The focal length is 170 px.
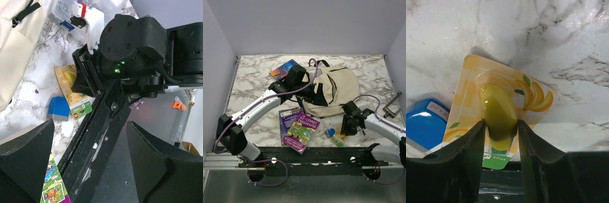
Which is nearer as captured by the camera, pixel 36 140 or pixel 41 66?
pixel 36 140

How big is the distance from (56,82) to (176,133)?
675mm

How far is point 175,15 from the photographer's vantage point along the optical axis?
0.598 metres

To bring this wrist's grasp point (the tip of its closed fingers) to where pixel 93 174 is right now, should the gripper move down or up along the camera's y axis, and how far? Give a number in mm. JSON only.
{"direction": "down", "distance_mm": 182}

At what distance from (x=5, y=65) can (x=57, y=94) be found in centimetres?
12.9

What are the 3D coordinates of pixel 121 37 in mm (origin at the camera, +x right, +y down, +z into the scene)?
(24, -78, 203)

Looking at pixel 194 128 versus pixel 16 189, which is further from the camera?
pixel 194 128

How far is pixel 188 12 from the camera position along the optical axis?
1.874 ft

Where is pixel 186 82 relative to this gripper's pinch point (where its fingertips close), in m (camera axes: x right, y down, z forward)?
(0.129, -0.047, 0.084)

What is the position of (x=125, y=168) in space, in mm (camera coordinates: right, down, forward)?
(81, 226, 552)

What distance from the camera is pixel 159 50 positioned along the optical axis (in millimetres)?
202

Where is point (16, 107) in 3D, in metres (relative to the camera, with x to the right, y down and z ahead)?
(-0.167, 0.012, 0.320)

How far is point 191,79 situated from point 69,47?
0.934 feet

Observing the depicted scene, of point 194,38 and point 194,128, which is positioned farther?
point 194,128

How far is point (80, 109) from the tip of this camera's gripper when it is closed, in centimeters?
26.0

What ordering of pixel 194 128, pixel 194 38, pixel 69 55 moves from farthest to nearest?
pixel 194 128 → pixel 69 55 → pixel 194 38

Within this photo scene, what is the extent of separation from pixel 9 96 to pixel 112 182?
39.4 cm

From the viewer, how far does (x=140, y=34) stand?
190 mm

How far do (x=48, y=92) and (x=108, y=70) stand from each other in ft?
0.501

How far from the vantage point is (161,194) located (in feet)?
0.233

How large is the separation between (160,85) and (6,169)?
39.8 centimetres

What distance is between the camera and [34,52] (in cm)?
34.5

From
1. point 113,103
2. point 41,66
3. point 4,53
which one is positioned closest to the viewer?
point 4,53

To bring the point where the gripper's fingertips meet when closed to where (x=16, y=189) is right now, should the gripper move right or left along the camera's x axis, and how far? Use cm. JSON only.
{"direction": "left", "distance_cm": 3.1}

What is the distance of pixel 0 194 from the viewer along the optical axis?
0.220 ft

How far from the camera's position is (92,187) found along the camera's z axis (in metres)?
0.452

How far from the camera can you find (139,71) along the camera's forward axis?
0.266 metres
